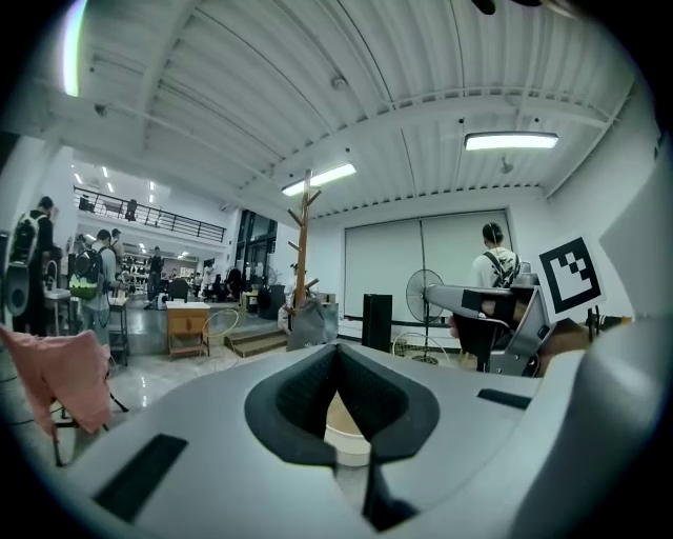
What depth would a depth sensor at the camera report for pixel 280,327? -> Pixel 280,327 lies at roughly 3.6 metres from the camera.
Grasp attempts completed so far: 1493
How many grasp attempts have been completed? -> 1493 grasp attempts
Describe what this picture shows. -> A wide-angle view from a gripper looks across a large indoor workspace with people standing around, some wearing backpacks, under a white ribbed ceiling.
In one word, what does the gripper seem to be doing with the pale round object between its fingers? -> Grasping
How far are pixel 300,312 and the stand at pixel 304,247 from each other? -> distance from pixel 300,312 to the stand at pixel 304,247 is roughly 0.3 metres
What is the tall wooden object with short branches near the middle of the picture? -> A wooden coat rack
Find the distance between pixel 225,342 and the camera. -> The camera is separated from pixel 225,342 by 2.7 metres.
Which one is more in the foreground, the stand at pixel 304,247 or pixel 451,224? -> Comparing the stand at pixel 304,247 with pixel 451,224, the nearer to the camera is the stand at pixel 304,247.
